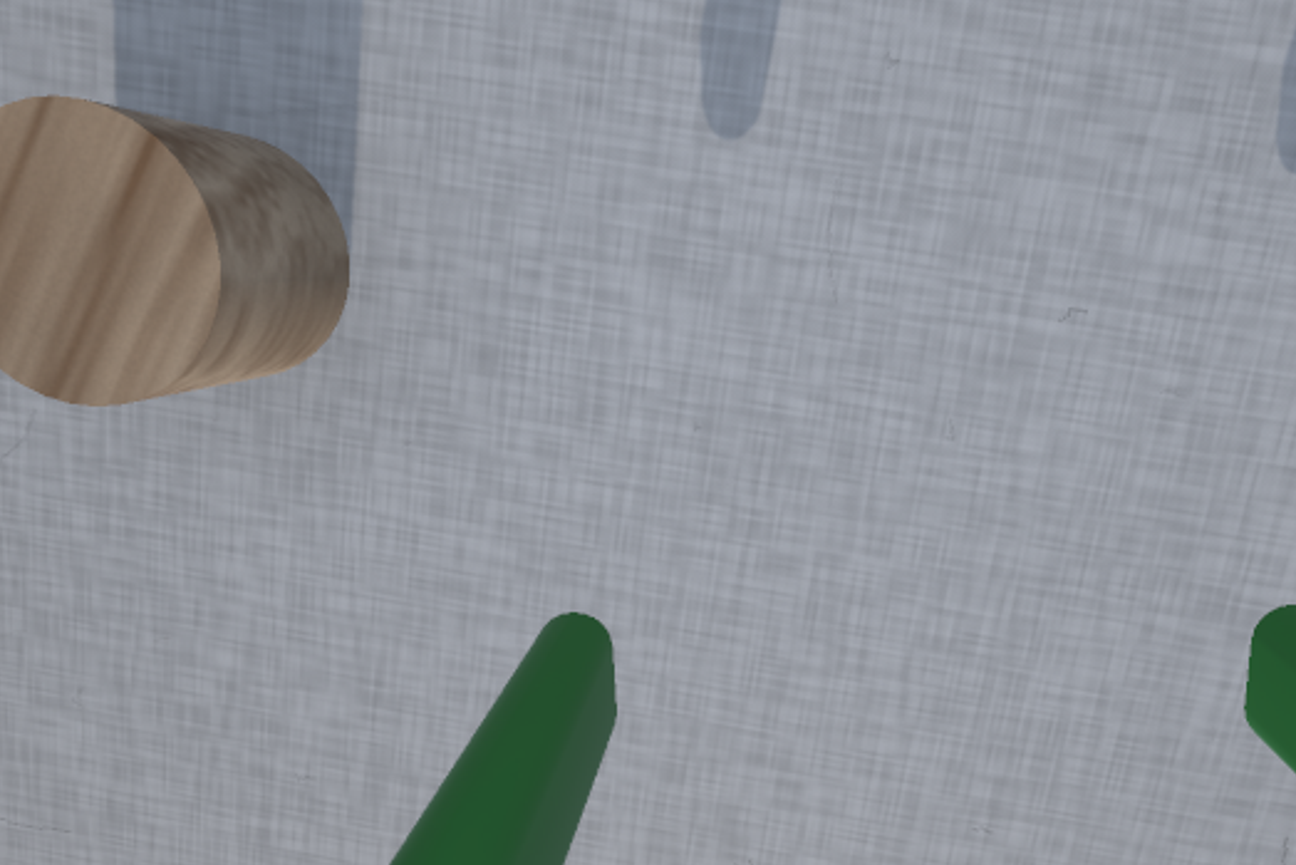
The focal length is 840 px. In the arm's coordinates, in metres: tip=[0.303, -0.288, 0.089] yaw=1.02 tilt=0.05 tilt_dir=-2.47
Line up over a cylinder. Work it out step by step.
Cylinder: at (147, 254)
Spot straight below the gripper: (899, 557)
Offset right in the image ≈ -0.114 m
Offset up in the image ≈ 0.060 m
Image right, in the arm's axes = (cos(yaw), sin(yaw)) = (cos(1.02), sin(1.02)) = (0.523, 0.852)
Image up, in the arm's axes = (-sin(yaw), cos(yaw)) = (-0.852, 0.523)
Move = offset right × image right + offset up × image up = -0.114 × (0.523, 0.852) + 0.060 × (-0.852, 0.523) = (-0.111, -0.066) m
Target = tip + move = (0.303, -0.288) + (-0.111, -0.066) = (0.192, -0.354) m
Distance to move = √((-0.111)² + (-0.066)²) = 0.129 m
Lined up before the move (within 0.02 m)? 0.129 ≥ 0.02, so no
